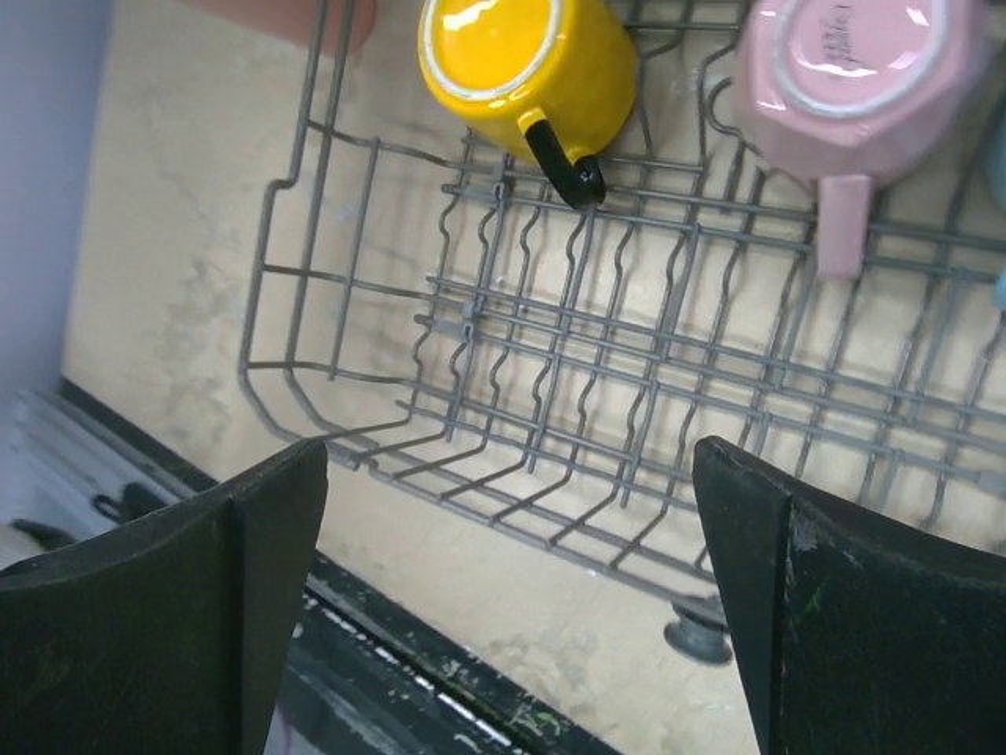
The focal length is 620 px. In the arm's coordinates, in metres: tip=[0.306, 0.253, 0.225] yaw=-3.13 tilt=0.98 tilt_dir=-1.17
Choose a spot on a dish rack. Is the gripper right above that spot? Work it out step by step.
Dish rack: at (525, 360)
Going straight down, the gripper lands at: (702, 408)
Gap right in the picture: about -0.105 m
Gap up in the picture: about 0.027 m
Picture right, in the arm's axes = (cos(yaw), sin(yaw)) = (cos(-3.13), sin(-3.13)) = (-1.000, -0.012)
Picture up, in the arm's axes = (-sin(yaw), cos(yaw)) = (0.012, -1.000)
Move = gap right * picture right + gap up * picture up = -0.105 * (-1.000, -0.012) + 0.027 * (0.012, -1.000) = (0.105, -0.026) m
Goal = tip + move = (0.306, 0.253) + (0.105, -0.026) = (0.411, 0.227) m
Distance to move = sqrt(0.105^2 + (-0.026)^2) = 0.108 m
Lined up (within 0.02 m)? 0.108 >= 0.02, so no
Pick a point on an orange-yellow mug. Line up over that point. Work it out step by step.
Orange-yellow mug: at (536, 74)
Going straight down, the gripper lands at: (702, 408)
Gap right in the picture: about -0.046 m
Gap up in the picture: about 0.148 m
Picture right, in the arm's axes = (cos(yaw), sin(yaw)) = (cos(-3.13), sin(-3.13)) = (-1.000, -0.012)
Picture up, in the arm's axes = (-sin(yaw), cos(yaw)) = (0.012, -1.000)
Move = gap right * picture right + gap up * picture up = -0.046 * (-1.000, -0.012) + 0.148 * (0.012, -1.000) = (0.048, -0.147) m
Goal = tip + move = (0.306, 0.253) + (0.048, -0.147) = (0.354, 0.106) m
Distance to move = sqrt(0.048^2 + (-0.147)^2) = 0.155 m
Lined up before moving (within 0.02 m)? 0.155 >= 0.02, so no
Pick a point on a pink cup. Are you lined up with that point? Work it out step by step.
Pink cup: at (851, 87)
Going straight down, the gripper lands at: (702, 408)
Gap right in the picture: about 0.072 m
Gap up in the picture: about 0.106 m
Picture right, in the arm's axes = (cos(yaw), sin(yaw)) = (cos(-3.13), sin(-3.13)) = (-1.000, -0.012)
Picture up, in the arm's axes = (-sin(yaw), cos(yaw)) = (0.012, -1.000)
Move = gap right * picture right + gap up * picture up = 0.072 * (-1.000, -0.012) + 0.106 * (0.012, -1.000) = (-0.071, -0.107) m
Goal = tip + move = (0.306, 0.253) + (-0.071, -0.107) = (0.235, 0.146) m
Distance to move = sqrt((-0.071)^2 + (-0.107)^2) = 0.128 m
Lined up (within 0.02 m)? 0.128 >= 0.02, so no
